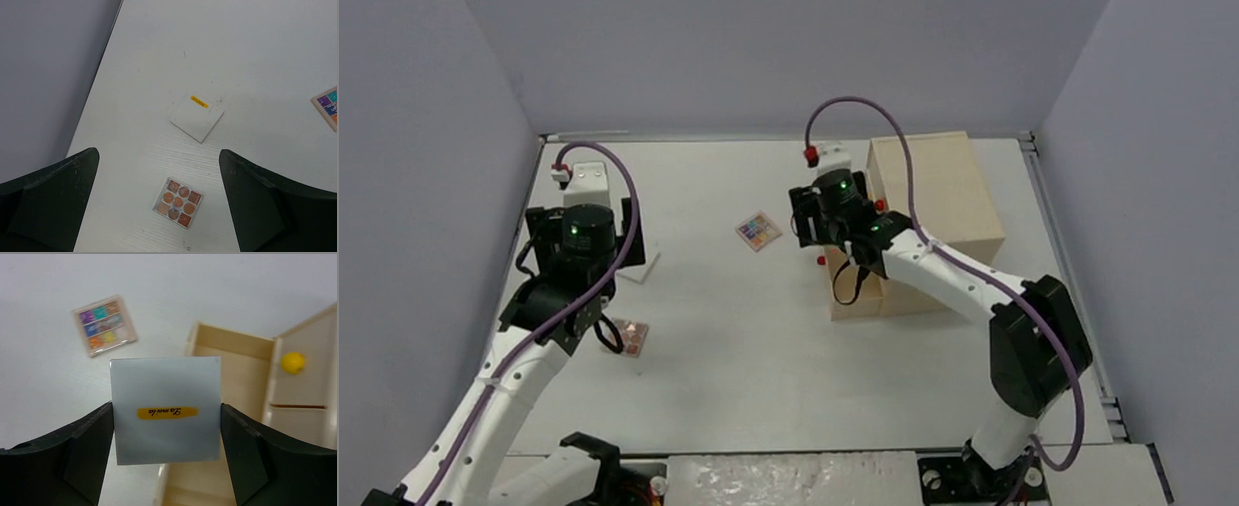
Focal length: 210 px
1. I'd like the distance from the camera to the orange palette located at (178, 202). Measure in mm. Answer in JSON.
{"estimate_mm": 366}
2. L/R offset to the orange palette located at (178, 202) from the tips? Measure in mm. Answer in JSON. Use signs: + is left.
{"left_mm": -26}
